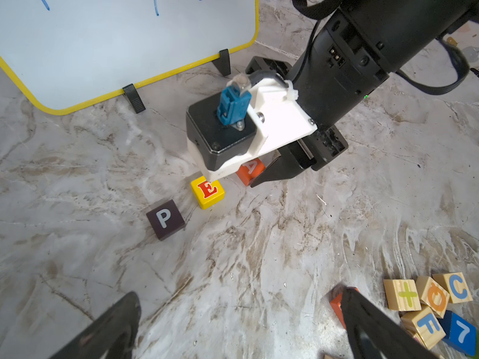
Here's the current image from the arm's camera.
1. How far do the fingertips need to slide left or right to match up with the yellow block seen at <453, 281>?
25.2 cm to the right
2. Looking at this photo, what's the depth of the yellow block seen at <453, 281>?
24.1 cm
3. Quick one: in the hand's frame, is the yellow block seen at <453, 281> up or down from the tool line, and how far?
11.5 cm down
